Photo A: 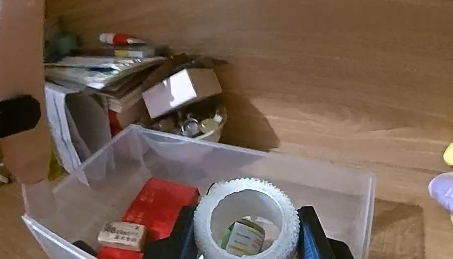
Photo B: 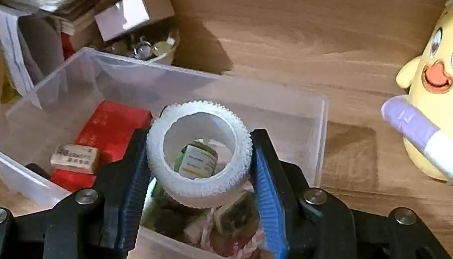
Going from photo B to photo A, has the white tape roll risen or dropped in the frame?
Dropped

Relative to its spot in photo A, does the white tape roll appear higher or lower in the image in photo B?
Higher

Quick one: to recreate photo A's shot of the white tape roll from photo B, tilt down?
No

